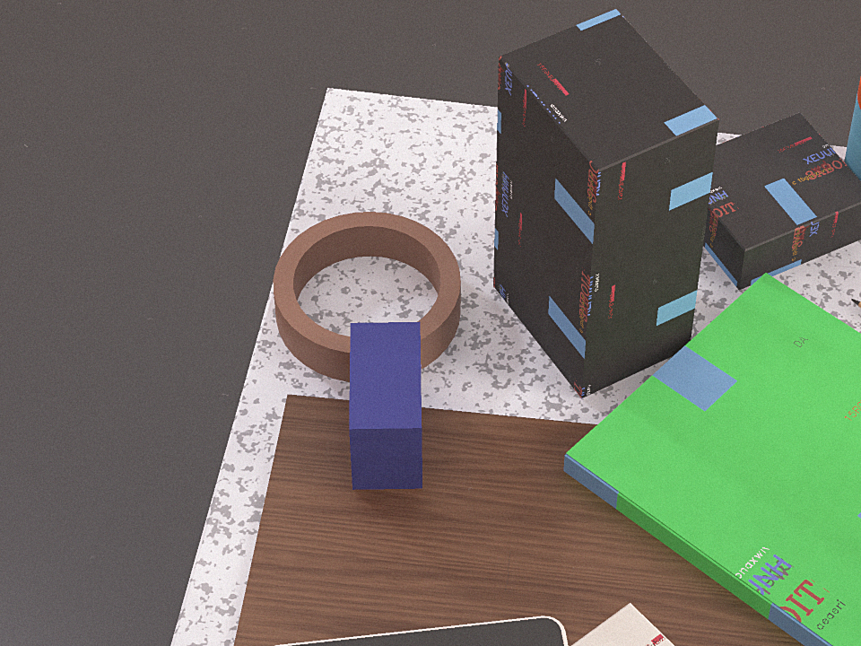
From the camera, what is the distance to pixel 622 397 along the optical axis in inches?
44.98

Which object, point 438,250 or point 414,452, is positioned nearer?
point 414,452

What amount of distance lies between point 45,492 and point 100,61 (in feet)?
1.763

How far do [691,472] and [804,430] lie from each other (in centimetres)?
6.3

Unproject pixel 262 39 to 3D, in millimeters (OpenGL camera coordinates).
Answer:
(-173, 292, -2320)

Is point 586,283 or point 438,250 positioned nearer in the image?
point 586,283

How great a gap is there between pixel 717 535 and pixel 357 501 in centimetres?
17.4

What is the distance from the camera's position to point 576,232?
106.3cm

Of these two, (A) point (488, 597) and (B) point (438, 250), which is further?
(B) point (438, 250)

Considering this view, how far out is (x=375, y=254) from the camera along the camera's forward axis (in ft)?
3.945

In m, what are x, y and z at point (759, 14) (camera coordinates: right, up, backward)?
(0.340, 0.319, -2.339)

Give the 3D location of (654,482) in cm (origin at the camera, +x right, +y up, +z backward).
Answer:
(10.8, -7.7, -108.8)

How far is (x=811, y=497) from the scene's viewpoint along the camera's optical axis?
1.082 meters

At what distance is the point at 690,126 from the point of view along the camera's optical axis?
1.031 metres

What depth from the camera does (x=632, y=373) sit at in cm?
115.0

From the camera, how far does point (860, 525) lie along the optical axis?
42.19 inches

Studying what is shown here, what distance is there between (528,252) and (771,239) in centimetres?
13.4

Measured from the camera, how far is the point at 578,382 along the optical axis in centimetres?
113.6

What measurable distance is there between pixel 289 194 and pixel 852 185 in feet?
3.456

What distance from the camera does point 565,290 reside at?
43.42 inches

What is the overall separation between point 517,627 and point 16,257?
3.895 feet
